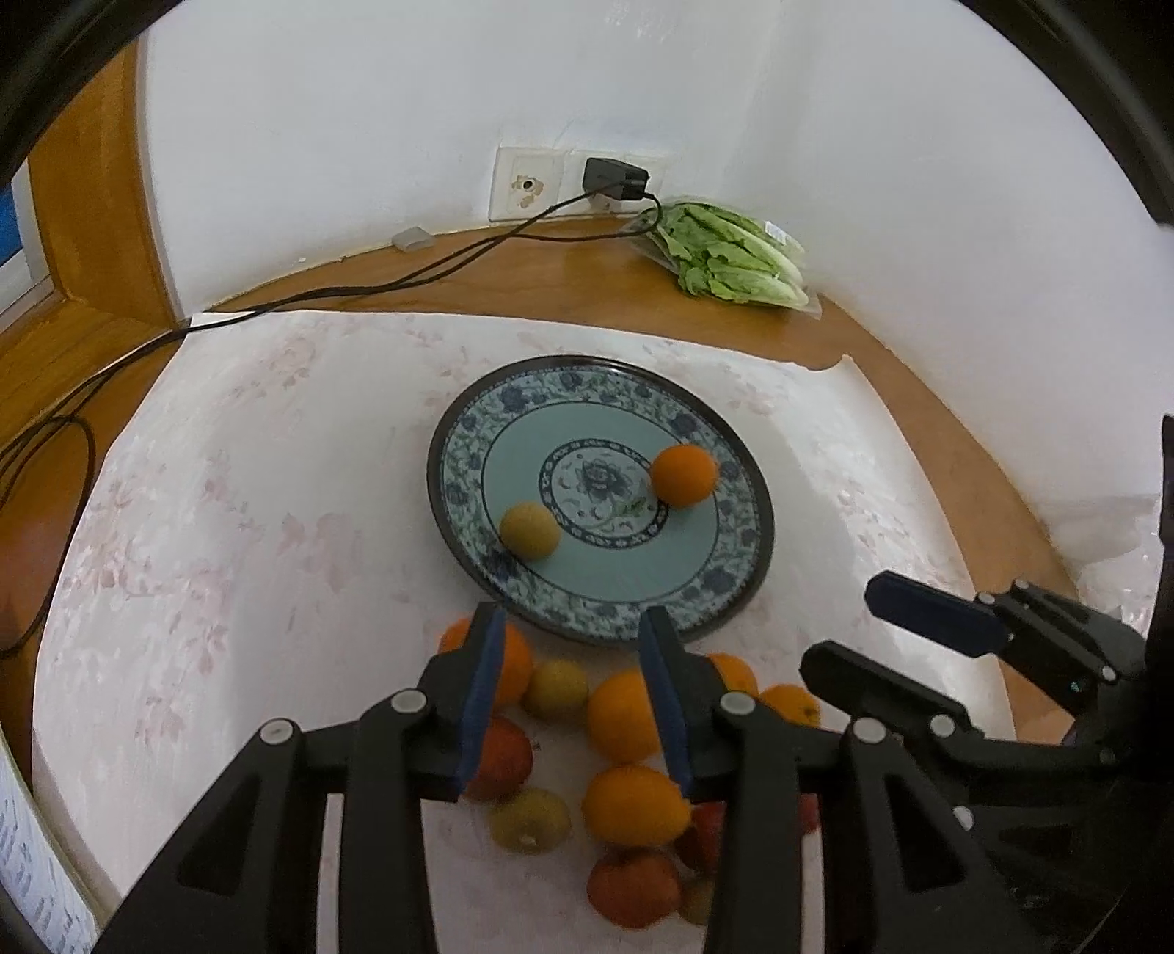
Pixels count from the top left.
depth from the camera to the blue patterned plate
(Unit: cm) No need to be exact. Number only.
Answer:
24
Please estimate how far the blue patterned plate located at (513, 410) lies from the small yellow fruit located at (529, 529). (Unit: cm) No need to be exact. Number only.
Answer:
9
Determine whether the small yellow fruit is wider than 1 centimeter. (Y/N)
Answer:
Y
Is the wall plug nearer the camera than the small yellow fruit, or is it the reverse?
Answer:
small yellow fruit
